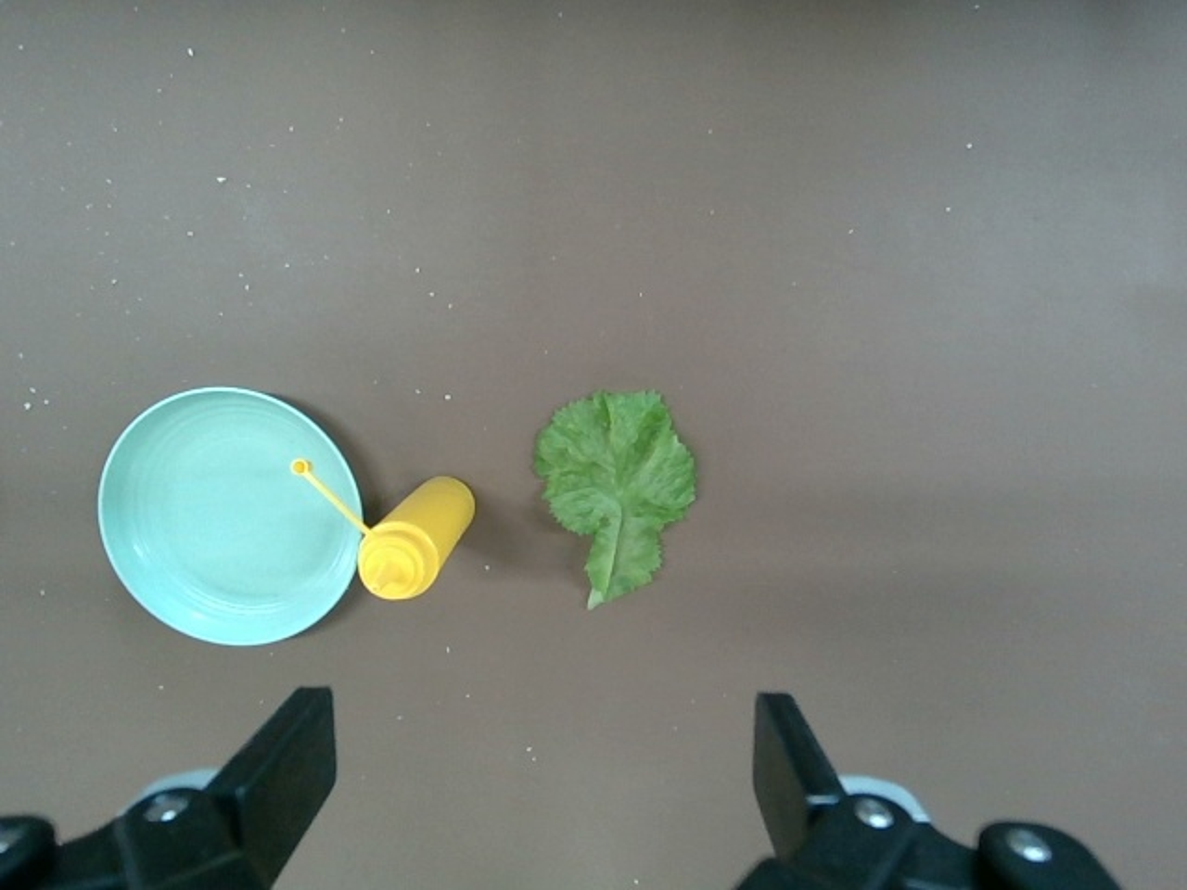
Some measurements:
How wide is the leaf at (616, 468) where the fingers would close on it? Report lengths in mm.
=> Roughly 109 mm.
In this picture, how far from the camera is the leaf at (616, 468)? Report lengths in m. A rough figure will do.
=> Roughly 0.54 m.
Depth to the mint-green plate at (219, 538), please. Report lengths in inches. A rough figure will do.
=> Roughly 22 in.
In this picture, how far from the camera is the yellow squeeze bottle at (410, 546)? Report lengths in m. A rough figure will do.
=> Roughly 0.41 m.
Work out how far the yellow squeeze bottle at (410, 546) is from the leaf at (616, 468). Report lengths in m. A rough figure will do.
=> Roughly 0.18 m.
